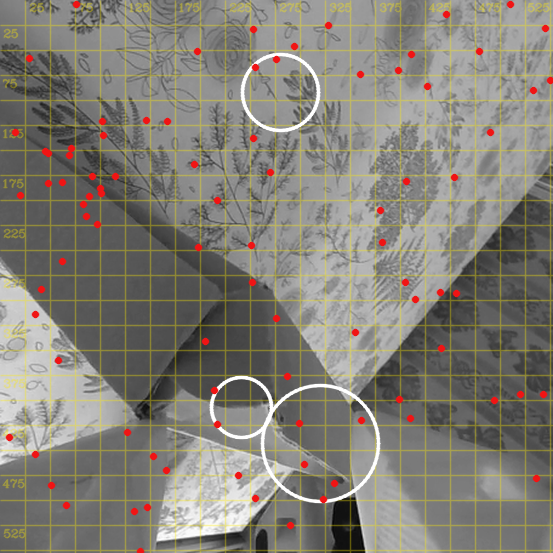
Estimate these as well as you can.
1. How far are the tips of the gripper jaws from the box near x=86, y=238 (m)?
0.057 m
